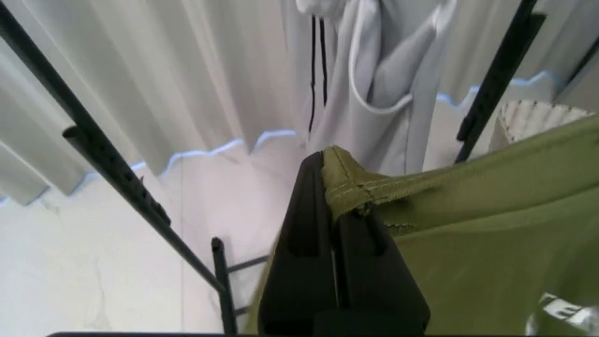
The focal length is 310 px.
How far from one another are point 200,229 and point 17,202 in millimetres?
784

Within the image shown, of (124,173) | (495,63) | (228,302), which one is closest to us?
(124,173)

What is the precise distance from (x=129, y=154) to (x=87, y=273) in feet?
1.571

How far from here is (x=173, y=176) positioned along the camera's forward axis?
51.60 inches

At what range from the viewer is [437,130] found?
1.386m

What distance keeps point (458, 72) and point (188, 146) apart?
126.5cm

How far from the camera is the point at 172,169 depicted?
4.376 feet

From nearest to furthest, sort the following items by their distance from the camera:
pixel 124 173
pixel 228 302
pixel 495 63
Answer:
pixel 124 173
pixel 495 63
pixel 228 302

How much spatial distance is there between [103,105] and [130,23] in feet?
0.966

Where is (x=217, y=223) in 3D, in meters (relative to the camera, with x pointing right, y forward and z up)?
(-0.302, 1.154, -0.202)

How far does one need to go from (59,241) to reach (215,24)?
3.276ft

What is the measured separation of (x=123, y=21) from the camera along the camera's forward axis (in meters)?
0.920

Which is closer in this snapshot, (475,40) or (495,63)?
(495,63)

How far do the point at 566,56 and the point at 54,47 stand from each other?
206.0 centimetres

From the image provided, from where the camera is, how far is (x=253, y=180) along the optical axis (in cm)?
126.9

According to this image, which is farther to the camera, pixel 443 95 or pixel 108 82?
pixel 443 95

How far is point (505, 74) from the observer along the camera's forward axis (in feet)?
1.944

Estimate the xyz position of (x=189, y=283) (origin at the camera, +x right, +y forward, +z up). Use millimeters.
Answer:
(-364, 1022, -382)

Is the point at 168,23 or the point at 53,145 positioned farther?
the point at 53,145

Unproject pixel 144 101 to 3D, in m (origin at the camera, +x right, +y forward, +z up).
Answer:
(-0.574, 1.137, 0.258)

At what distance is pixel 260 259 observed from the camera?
104.2 centimetres

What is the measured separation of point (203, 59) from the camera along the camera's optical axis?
42.55 inches

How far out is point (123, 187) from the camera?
1.635ft
